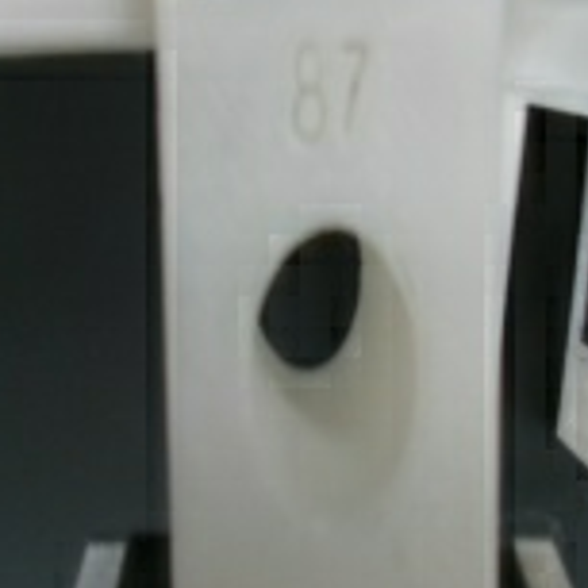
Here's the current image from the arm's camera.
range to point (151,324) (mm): 198
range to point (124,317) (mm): 197
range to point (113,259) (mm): 195
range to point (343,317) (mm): 203
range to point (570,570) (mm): 218
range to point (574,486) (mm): 215
